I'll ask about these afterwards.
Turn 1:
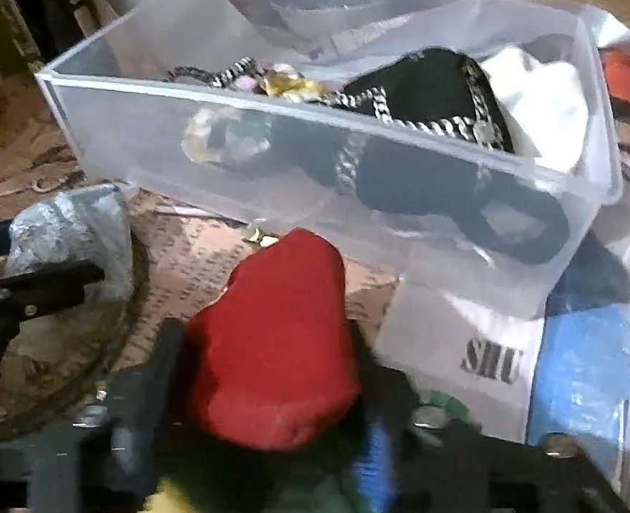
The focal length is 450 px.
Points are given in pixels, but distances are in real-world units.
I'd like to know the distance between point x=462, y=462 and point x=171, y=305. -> about 5.6 inches
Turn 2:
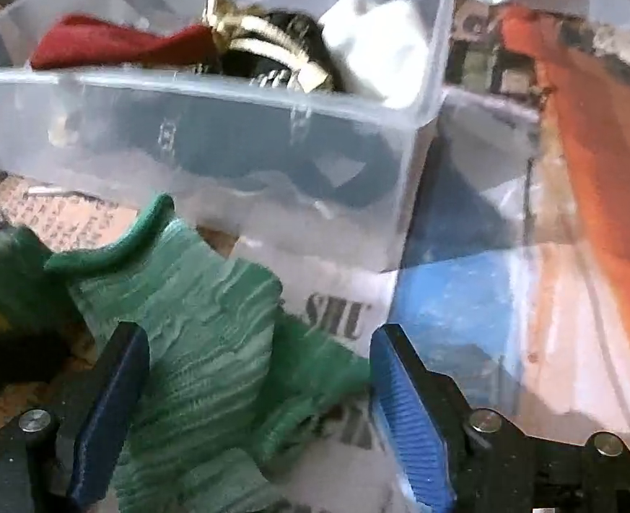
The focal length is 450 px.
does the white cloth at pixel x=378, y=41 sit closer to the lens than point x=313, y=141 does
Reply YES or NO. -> NO
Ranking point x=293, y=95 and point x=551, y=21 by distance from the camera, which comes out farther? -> point x=551, y=21
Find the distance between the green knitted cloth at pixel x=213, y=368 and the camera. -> about 4.5 inches
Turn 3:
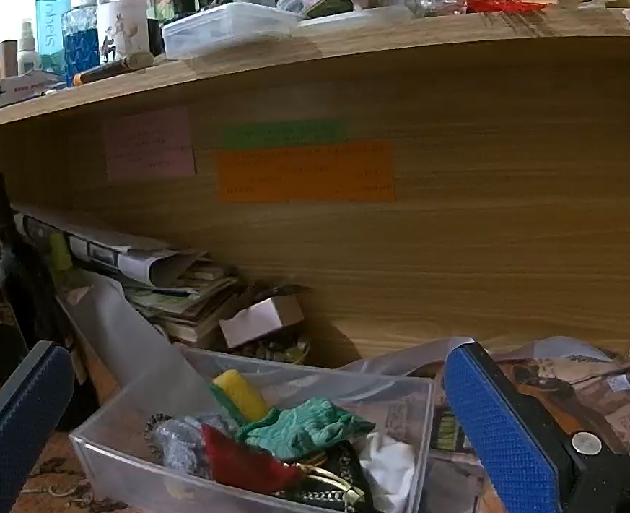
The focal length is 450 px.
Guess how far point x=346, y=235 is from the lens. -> about 18.9 inches
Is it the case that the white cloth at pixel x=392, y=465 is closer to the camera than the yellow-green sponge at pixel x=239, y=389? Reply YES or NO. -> YES
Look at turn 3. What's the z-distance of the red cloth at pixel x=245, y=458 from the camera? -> about 11.1 inches
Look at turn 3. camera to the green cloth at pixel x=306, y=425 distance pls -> about 11.5 inches
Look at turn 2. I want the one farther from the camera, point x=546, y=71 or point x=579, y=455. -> point x=546, y=71
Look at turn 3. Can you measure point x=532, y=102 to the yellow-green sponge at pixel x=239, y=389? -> about 14.9 inches
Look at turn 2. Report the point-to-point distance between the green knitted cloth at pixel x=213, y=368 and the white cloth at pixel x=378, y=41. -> about 4.8 inches
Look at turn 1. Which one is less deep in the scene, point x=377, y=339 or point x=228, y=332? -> point x=228, y=332
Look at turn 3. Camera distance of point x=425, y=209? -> about 17.4 inches
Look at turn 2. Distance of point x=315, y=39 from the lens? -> about 6.0 inches
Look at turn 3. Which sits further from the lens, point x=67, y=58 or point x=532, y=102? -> point x=532, y=102
